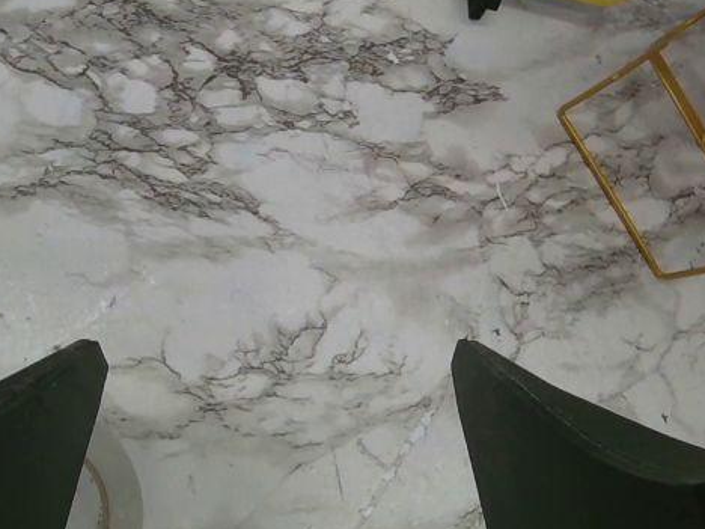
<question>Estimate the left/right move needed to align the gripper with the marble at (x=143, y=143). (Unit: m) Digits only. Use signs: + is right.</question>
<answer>-0.084</answer>
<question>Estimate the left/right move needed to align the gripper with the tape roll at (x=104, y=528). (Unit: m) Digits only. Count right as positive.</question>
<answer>-0.080</answer>
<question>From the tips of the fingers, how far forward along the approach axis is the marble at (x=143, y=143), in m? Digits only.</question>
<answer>0.190</answer>
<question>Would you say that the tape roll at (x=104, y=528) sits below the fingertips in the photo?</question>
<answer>yes</answer>
